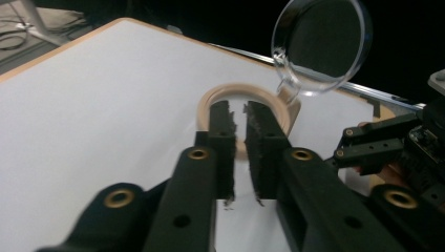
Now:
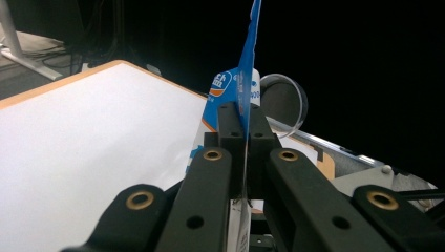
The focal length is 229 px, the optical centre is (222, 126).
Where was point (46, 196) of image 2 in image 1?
[38, 185]
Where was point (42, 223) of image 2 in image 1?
[32, 217]
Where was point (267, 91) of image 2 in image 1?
[301, 21]
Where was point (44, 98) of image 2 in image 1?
[38, 70]
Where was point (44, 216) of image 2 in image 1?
[35, 209]
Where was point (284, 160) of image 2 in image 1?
on the gripper
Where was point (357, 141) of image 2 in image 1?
[417, 88]
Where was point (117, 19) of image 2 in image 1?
out of view
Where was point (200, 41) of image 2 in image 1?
out of view
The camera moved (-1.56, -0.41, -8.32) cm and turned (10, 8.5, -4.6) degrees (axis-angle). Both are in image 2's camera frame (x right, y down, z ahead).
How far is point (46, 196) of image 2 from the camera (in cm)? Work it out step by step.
Same point in image 1: (38, 185)
Lens distortion: small
With the camera's turn undone = (38, 185) rotated by (-10, -8.5, 4.6) degrees = (-48, 223)
Parallax in x = -48 - 46 = -94 px
Pixels from centre = -48 - 222 = -270 px
Depth = (focal length * move right - pixels from centre * move ahead) / parallax = (229 * (-1.56) - (-270) * (-8.32)) / (-94) = (-357.24 - 2246.4) / (-94) = -2603.64 / (-94) = 27.7 cm
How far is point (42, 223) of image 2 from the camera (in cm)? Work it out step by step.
Same point in image 1: (32, 217)
Lens distortion: small
With the camera's turn undone = (32, 217) rotated by (-10, -8.5, 4.6) degrees = (-69, 266)
Parallax in x = -69 - 42 = -111 px
Pixels from centre = -69 - 222 = -291 px
Depth = (focal length * move right - pixels from centre * move ahead) / parallax = (229 * (-1.56) - (-291) * (-8.32)) / (-111) = (-357.24 - 2421.12) / (-111) = -2778.36 / (-111) = 25.0 cm
